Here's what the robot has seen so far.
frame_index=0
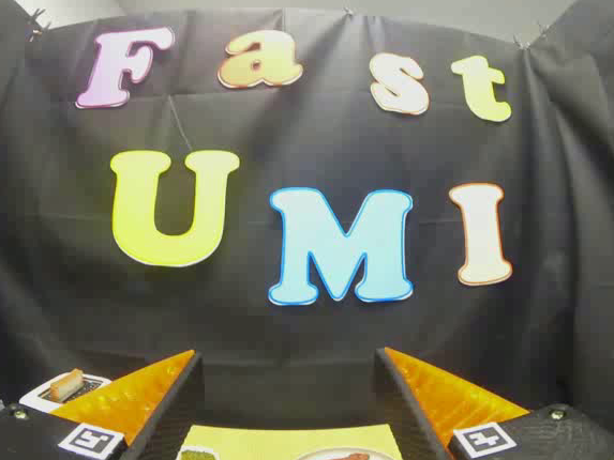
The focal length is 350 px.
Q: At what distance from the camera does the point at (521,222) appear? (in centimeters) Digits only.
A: 87.4
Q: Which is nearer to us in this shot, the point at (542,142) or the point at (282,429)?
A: point at (282,429)
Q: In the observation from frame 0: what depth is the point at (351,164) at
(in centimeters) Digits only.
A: 83.3
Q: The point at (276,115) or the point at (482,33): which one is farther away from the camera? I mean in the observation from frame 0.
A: point at (482,33)
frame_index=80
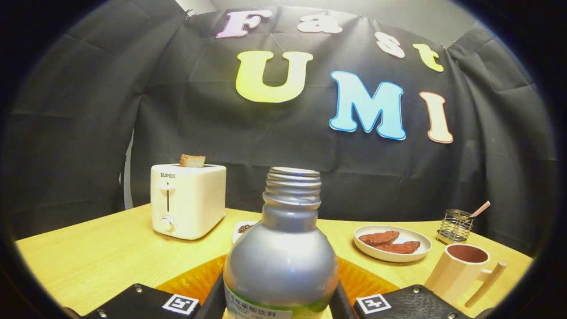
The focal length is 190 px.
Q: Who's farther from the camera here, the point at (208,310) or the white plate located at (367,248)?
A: white plate located at (367,248)
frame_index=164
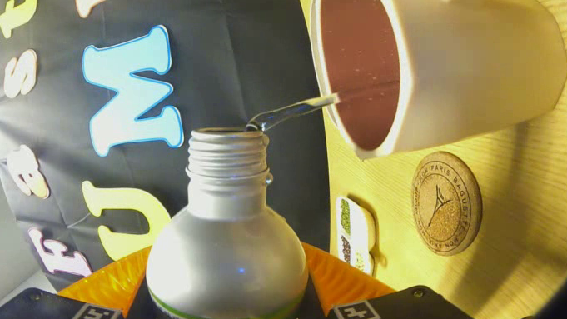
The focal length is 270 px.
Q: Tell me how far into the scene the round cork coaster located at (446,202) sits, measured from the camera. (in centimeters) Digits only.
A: 16.8
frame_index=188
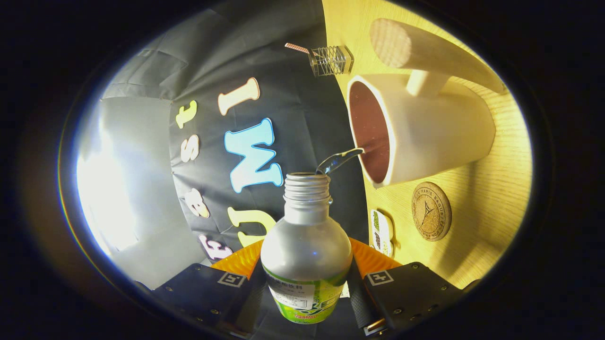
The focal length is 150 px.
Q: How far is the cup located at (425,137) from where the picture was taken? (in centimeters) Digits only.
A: 5.0
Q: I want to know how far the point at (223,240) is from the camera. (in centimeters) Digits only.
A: 82.6
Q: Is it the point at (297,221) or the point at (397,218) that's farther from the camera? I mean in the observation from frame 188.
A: point at (397,218)
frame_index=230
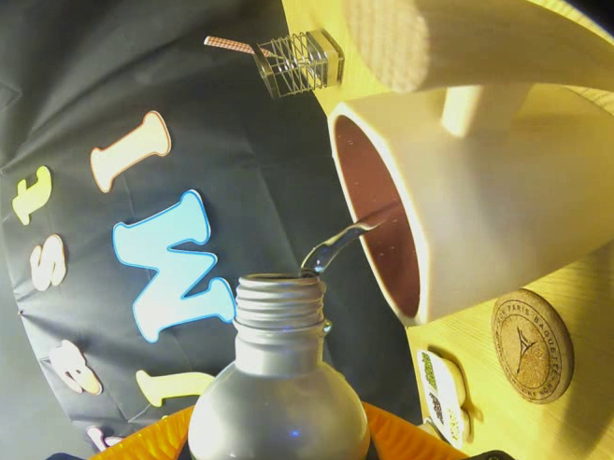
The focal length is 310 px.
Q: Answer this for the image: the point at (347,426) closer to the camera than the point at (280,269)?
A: Yep.
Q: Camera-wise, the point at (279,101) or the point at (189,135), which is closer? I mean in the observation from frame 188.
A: point at (279,101)
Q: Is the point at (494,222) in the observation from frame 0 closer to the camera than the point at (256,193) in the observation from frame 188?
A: Nope.
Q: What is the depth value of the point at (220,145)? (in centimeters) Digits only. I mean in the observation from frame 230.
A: 69.3
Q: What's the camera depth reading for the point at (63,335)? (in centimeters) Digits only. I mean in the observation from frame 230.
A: 71.9
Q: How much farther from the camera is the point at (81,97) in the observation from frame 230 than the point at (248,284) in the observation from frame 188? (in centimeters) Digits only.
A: 65.0
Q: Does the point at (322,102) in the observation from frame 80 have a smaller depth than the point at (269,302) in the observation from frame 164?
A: Nope.
